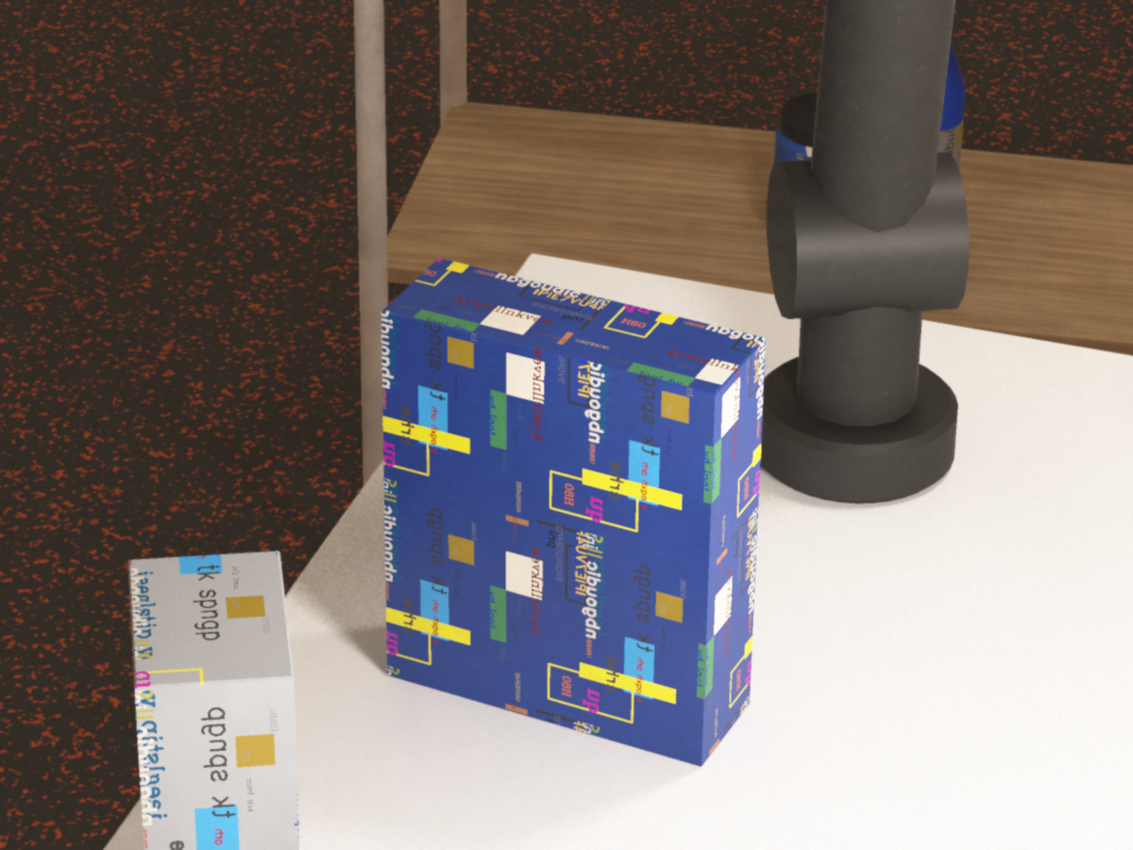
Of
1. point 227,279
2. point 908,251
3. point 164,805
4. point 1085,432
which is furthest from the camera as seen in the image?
point 227,279

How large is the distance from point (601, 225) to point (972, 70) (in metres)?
0.992

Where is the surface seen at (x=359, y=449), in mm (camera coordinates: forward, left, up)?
(3131, 170, -20)

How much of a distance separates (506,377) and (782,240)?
0.265 meters

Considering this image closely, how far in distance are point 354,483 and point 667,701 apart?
137.8 centimetres

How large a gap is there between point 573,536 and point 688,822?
0.450 feet

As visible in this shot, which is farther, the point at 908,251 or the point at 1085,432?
the point at 1085,432

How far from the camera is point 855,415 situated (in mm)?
1924

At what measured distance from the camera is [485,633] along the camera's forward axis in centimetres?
175.6

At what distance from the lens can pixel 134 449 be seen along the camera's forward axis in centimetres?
312.7

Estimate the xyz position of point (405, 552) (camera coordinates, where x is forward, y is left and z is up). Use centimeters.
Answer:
(175.4, 7.4, -5.8)

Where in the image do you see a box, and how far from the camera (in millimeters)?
(571, 507), 1698 millimeters

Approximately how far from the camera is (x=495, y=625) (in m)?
1.751

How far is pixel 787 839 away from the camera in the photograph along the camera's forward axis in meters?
1.693

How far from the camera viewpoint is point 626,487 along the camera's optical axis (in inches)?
66.12

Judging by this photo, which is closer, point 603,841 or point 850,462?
point 603,841

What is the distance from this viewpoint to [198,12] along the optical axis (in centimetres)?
384.2

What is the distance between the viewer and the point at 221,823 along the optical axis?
156.0 centimetres
